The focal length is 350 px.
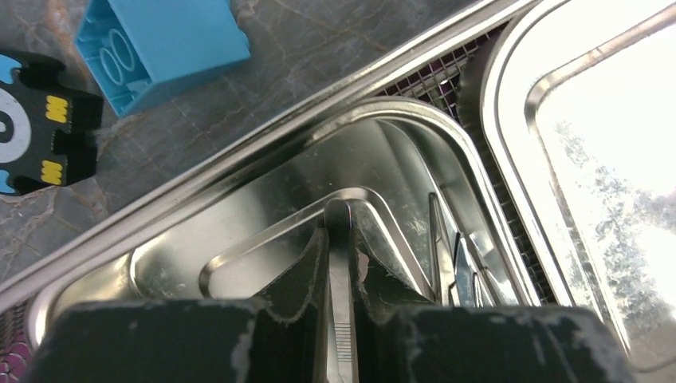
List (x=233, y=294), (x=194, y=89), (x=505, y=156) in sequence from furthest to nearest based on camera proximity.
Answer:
(x=233, y=294) > (x=194, y=89) > (x=505, y=156)

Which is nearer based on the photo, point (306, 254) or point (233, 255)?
point (306, 254)

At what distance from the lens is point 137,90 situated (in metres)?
0.139

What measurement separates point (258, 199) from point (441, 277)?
91mm

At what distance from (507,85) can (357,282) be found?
4.21 inches

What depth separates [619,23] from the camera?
0.134 metres

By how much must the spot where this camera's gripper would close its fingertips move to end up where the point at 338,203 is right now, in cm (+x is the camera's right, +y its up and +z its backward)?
(0.0, 1.4, -0.2)

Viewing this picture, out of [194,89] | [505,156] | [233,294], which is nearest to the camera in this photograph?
[505,156]

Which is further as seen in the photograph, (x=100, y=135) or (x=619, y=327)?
(x=619, y=327)

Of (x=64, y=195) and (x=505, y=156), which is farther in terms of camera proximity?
(x=64, y=195)

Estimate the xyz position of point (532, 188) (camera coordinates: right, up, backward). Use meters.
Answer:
(0.085, 0.002, -0.153)

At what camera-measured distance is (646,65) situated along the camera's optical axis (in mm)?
139

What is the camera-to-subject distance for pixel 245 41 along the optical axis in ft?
0.434

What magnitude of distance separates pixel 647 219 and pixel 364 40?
153 millimetres

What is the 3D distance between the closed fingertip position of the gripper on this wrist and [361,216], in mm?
13

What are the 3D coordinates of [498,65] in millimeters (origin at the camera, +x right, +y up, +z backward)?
(43, 35, -95)

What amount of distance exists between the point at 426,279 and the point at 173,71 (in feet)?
0.438

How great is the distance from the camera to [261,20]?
0.450 ft

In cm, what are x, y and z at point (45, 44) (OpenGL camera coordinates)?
(-11.8, 5.9, -13.6)

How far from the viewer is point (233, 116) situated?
14.7cm

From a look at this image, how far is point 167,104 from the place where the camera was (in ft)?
0.474

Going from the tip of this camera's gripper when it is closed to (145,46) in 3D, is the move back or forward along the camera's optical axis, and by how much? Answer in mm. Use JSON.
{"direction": "back", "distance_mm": 46}

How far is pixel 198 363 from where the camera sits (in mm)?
30

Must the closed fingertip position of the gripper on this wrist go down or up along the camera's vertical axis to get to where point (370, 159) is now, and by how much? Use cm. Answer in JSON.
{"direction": "up", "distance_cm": 3.3}

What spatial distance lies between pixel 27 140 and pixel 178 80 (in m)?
0.068

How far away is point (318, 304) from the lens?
7.4 cm

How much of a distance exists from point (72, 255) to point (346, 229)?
94 mm
